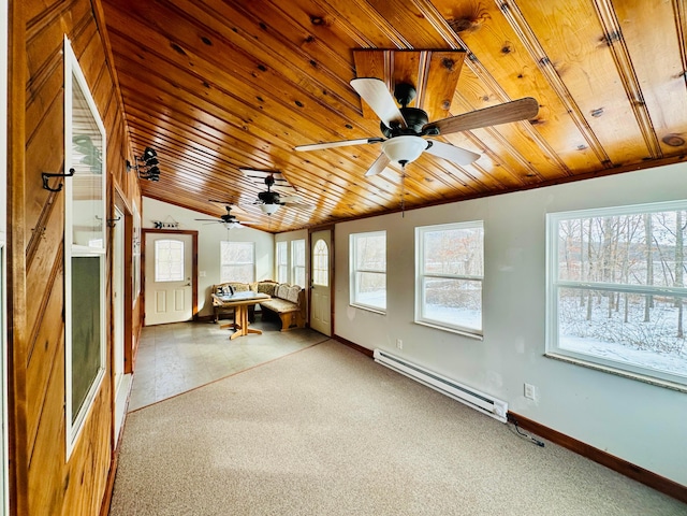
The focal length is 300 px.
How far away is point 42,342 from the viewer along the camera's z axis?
832 millimetres

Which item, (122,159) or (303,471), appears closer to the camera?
(303,471)

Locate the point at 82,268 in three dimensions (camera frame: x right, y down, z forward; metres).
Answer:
(-1.07, 0.04, 1.23)

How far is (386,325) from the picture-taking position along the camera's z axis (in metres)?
4.18

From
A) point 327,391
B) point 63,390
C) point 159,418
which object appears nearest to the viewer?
point 63,390

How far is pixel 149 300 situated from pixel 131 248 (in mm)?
3267

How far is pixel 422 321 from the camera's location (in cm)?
368

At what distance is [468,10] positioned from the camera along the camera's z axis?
3.85ft

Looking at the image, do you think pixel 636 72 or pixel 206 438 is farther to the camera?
pixel 206 438

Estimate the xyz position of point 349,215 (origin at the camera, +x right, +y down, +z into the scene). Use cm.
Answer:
(10, -68, 484)

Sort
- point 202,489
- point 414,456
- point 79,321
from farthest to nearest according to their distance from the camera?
point 414,456 → point 202,489 → point 79,321

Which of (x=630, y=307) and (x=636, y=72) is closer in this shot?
(x=636, y=72)

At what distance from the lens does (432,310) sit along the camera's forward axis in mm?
3652

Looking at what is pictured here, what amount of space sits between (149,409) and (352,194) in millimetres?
3078

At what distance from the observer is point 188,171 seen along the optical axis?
13.0ft

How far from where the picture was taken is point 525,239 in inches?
104

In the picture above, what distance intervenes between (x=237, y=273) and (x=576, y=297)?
262 inches

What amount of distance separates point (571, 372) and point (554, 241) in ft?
3.46

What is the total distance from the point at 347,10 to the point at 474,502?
274 cm

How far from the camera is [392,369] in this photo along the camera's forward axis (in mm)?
3896

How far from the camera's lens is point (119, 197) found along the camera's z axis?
2.53m

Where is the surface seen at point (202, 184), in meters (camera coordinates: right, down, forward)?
(-2.11, -1.10, 4.50)

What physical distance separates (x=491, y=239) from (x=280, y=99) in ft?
7.34
